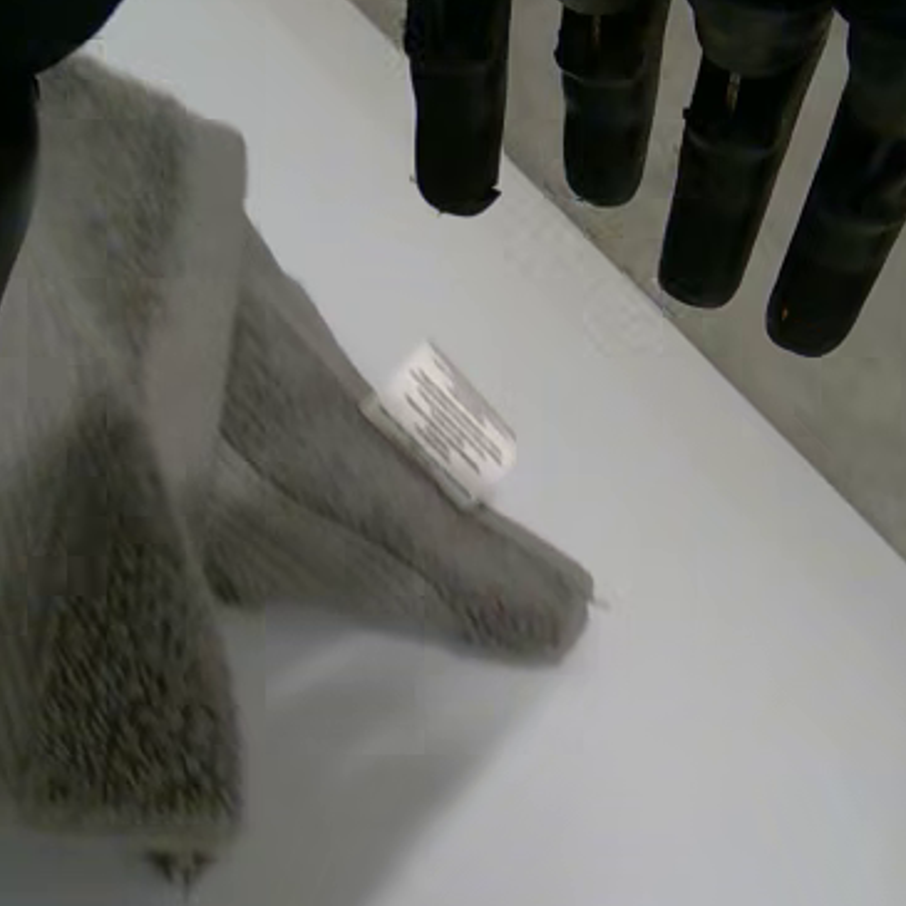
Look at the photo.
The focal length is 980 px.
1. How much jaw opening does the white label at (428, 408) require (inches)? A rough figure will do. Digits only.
1
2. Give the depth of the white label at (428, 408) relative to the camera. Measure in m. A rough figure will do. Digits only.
0.30
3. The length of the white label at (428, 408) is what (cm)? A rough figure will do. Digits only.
5
